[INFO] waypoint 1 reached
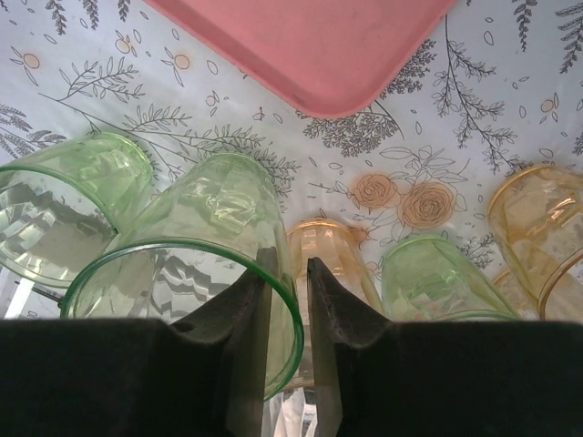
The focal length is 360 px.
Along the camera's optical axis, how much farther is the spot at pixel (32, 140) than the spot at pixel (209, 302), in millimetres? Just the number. 142
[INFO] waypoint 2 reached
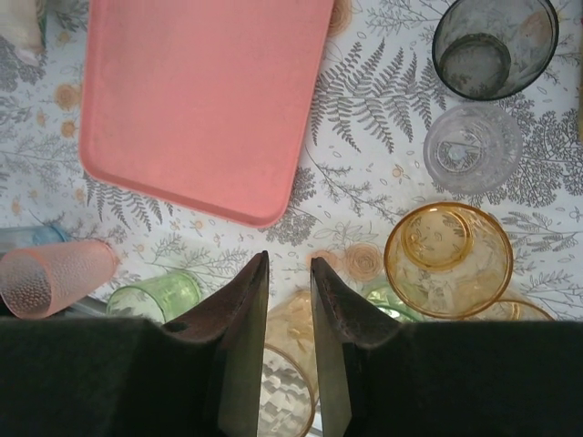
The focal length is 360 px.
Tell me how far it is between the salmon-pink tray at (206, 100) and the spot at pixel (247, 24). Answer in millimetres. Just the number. 85
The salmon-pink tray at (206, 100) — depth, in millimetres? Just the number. 375
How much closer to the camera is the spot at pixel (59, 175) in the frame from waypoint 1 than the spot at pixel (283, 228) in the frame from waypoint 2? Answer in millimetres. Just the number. 213
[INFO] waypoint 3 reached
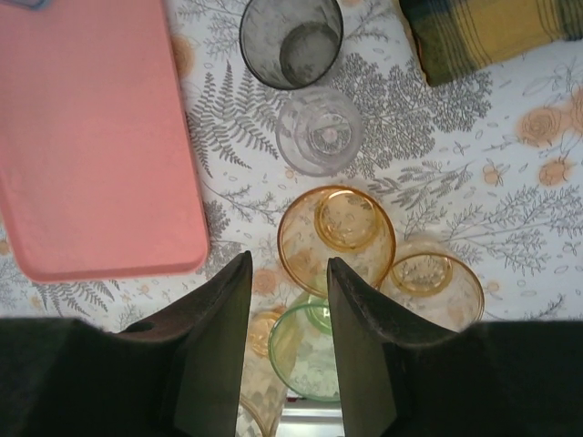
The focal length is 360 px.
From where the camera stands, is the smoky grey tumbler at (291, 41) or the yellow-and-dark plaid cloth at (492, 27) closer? yellow-and-dark plaid cloth
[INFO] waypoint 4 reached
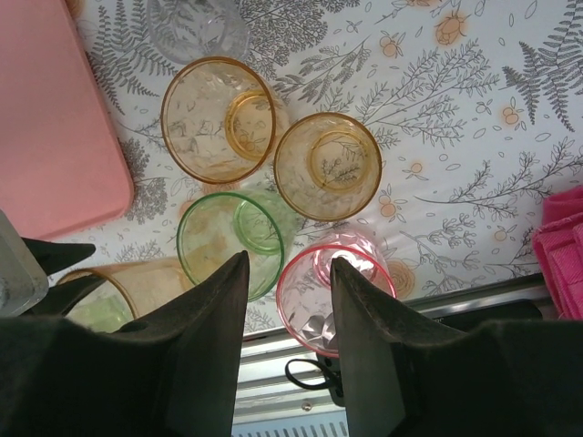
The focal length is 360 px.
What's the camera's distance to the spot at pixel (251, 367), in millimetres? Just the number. 383
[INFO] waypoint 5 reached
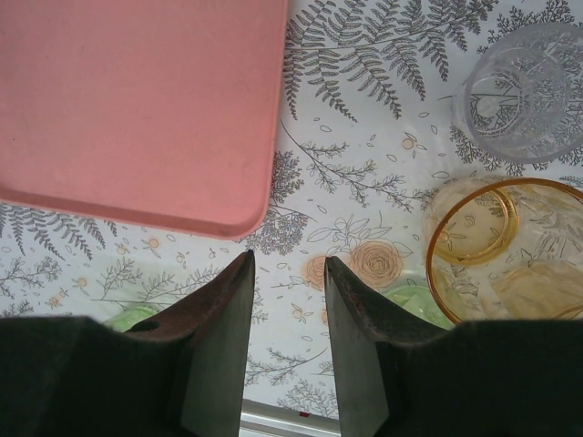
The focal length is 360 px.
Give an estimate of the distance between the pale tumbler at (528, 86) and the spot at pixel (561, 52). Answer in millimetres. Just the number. 25
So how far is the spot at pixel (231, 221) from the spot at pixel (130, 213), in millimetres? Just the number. 89
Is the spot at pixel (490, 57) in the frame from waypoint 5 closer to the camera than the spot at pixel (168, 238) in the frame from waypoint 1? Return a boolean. False
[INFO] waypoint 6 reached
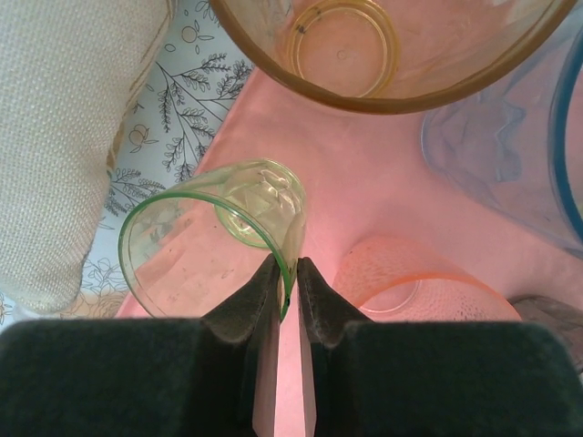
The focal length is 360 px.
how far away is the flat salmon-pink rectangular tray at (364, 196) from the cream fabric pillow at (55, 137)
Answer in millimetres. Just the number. 158
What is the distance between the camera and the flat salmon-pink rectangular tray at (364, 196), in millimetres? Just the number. 218
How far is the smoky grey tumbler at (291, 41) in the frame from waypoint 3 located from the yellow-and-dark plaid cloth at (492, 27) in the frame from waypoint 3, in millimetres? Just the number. 157
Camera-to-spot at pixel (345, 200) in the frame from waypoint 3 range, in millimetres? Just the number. 332
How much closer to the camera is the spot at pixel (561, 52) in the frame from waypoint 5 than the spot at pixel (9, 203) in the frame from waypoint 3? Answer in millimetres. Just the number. 212
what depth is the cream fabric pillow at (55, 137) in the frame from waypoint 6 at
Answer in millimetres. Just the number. 130
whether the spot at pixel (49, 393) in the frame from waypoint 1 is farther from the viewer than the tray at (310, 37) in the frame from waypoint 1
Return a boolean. False
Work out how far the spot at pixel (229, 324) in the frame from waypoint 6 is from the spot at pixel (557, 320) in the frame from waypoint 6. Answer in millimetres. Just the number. 194
